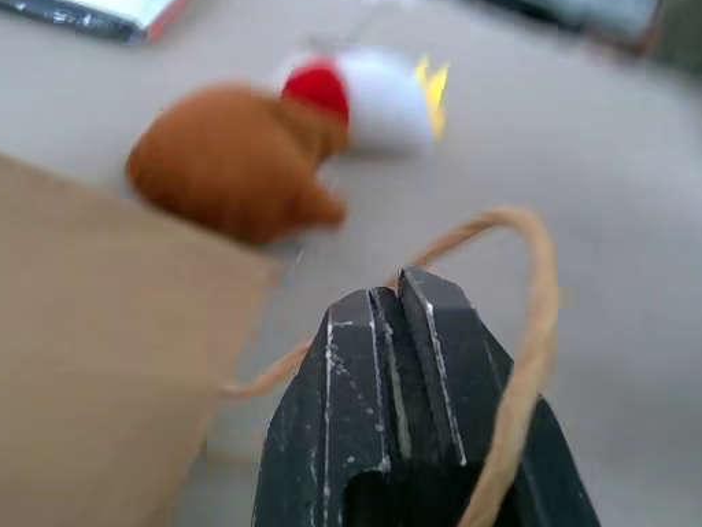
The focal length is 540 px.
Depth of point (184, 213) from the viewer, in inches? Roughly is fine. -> Approximately 9 inches.
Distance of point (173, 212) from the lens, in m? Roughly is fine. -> Looks like 0.22 metres.
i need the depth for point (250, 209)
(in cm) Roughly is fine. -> The depth is 22 centimetres.
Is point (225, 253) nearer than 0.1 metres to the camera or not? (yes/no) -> no
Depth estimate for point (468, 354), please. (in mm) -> Close to 66 millimetres.
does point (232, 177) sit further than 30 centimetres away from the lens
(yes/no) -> no
